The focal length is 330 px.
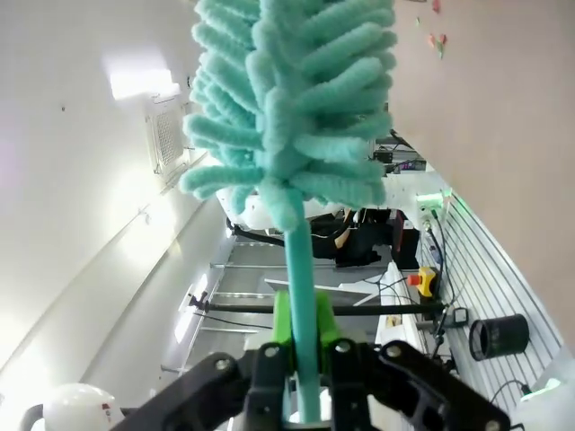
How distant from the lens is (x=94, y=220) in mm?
2002

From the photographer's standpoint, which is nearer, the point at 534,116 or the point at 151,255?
the point at 534,116

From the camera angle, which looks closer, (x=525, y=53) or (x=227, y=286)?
(x=525, y=53)

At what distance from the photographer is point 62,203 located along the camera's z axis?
1689 mm

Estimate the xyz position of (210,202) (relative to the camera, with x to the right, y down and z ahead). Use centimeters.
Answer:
(-105.1, -27.0, 430.3)

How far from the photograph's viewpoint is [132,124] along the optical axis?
2.428 metres

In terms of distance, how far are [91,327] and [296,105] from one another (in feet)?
7.781

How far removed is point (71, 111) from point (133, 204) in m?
0.972

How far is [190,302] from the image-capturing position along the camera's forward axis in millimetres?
710

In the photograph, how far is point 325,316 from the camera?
130 mm

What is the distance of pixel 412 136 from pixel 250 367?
0.821 m

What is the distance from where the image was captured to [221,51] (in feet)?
0.337

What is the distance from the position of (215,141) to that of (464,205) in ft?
2.724

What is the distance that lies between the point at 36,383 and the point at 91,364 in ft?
1.766

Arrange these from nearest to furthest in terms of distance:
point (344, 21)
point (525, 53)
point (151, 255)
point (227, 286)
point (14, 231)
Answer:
point (344, 21)
point (525, 53)
point (14, 231)
point (151, 255)
point (227, 286)

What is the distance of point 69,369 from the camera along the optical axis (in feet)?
5.223

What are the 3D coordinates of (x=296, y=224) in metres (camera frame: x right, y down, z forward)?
(0.003, 0.001, 0.111)

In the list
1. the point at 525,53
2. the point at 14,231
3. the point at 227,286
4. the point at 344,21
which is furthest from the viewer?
the point at 227,286

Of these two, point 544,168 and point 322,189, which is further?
point 544,168

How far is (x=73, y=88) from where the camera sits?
1.698m

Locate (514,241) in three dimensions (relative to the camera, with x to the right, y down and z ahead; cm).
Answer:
(29.3, 2.6, 34.5)

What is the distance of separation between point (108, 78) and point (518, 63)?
2.586m

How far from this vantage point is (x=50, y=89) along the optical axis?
149.9 cm
